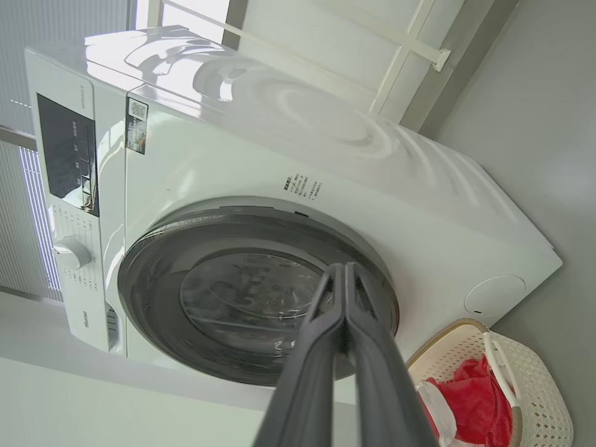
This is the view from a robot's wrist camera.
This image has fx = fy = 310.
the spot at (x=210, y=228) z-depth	43.5 cm.
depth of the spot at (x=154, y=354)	70.0 cm.
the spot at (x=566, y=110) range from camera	60.2 cm.
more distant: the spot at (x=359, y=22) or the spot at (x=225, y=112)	The spot at (x=359, y=22).
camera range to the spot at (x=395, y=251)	47.9 cm.
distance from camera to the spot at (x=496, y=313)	53.4 cm.
